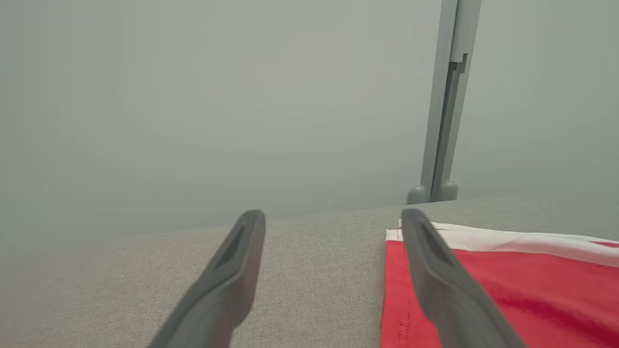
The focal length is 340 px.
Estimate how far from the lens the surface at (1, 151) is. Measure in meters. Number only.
0.580
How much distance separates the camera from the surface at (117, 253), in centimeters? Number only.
36.9
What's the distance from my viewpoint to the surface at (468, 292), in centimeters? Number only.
6.9
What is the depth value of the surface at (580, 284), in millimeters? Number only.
240
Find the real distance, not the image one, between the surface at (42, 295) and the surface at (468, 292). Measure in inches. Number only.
14.7
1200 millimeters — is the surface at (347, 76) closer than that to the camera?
yes
